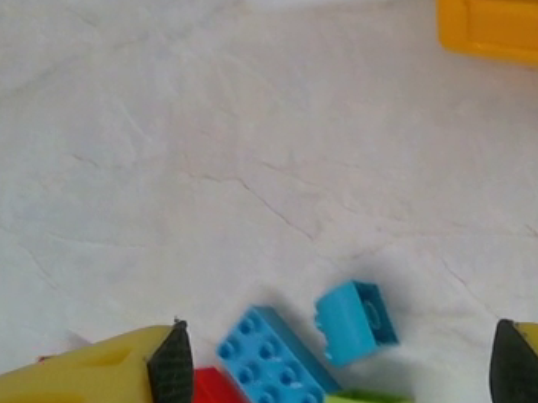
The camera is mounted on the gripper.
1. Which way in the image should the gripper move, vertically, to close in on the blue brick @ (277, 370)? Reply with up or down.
down
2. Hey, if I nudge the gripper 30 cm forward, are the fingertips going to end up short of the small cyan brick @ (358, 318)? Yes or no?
no
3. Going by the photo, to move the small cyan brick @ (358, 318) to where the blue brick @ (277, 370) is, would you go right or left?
left
